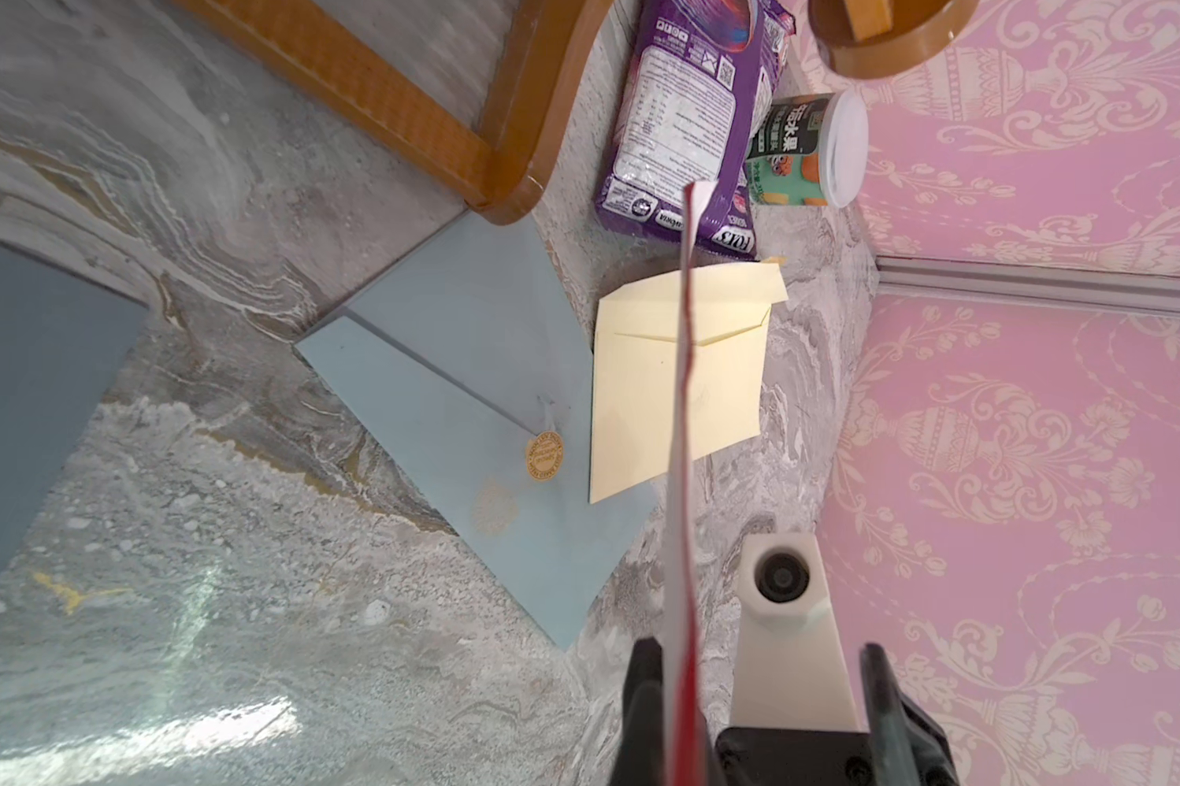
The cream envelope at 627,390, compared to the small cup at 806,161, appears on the left side in the image.
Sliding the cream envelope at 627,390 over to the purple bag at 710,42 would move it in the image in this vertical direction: up.
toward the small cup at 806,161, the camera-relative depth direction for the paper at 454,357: farther
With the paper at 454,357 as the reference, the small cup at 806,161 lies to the right in the picture.
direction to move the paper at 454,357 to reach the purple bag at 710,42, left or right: right
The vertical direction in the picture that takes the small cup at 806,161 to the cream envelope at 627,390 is down.
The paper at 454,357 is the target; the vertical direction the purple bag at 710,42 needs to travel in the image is down.
